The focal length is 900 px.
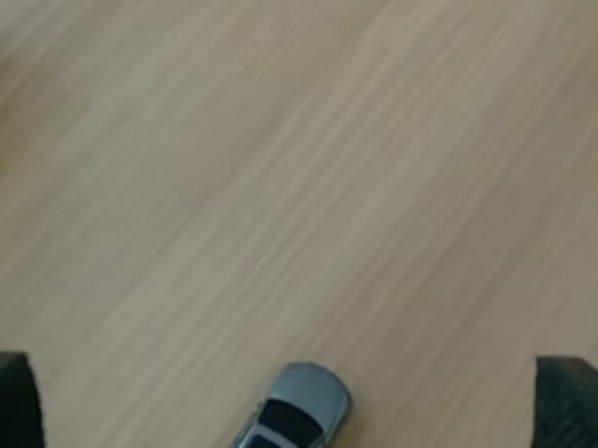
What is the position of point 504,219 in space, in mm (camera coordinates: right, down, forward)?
(80, -2, 339)

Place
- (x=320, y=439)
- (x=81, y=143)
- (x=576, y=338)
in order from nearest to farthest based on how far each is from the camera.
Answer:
(x=320, y=439), (x=576, y=338), (x=81, y=143)

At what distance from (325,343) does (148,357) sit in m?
0.06

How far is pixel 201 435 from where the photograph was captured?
1.011 ft

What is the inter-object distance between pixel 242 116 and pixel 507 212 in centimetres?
11.5

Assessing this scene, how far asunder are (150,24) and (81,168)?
0.08 meters

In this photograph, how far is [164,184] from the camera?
14.01 inches

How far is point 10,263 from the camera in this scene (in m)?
0.34

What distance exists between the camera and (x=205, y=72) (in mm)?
381

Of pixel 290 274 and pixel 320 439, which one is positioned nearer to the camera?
pixel 320 439

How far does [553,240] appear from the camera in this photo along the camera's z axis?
1.095 ft

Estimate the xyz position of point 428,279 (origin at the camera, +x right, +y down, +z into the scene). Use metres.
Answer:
(0.048, 0.020, 0.330)

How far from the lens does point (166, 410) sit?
31.3cm

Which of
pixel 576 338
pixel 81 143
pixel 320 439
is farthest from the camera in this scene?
pixel 81 143

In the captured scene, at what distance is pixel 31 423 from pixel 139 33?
0.979ft

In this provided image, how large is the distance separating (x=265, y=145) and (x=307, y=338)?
84 mm

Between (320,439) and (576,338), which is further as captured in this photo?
(576,338)

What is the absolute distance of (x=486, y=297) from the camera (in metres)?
0.33

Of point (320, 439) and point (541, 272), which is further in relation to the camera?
point (541, 272)

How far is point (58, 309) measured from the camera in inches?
13.12

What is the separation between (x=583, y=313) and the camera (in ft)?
1.05

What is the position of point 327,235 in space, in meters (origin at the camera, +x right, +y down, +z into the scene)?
(0.011, 0.004, 0.341)

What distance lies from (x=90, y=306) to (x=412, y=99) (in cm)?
15.1
